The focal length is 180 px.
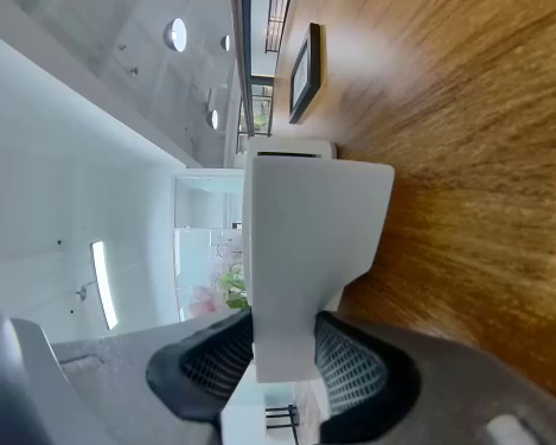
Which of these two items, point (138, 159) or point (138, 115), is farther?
point (138, 159)

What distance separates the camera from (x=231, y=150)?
5615 mm

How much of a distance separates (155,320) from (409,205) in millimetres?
4369

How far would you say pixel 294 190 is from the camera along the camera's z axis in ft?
0.265

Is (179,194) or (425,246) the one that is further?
(179,194)

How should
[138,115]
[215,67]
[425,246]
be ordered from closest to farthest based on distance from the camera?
[425,246] → [138,115] → [215,67]

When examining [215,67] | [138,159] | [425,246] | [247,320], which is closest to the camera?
[425,246]

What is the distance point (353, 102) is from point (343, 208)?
110 mm

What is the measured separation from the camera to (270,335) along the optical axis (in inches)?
3.83

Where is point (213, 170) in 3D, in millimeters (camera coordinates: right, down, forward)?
(-1118, -913, 2979)

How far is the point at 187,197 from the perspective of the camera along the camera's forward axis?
3222 mm

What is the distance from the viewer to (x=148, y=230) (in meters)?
2.908

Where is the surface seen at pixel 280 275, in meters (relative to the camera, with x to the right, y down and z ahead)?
(0.001, 0.028, 0.091)

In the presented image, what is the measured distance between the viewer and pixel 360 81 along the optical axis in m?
0.116

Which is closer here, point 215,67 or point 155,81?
point 155,81

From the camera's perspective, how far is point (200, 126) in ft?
16.296

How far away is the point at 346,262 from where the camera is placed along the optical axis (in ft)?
0.308

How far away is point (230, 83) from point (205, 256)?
18.720 feet

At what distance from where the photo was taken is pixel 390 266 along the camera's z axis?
94 millimetres

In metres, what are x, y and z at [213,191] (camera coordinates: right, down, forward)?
(-1.295, -0.626, 3.497)

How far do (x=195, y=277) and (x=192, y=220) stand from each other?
1085 mm

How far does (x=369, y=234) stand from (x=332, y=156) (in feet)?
0.321

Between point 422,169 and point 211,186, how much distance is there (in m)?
3.598
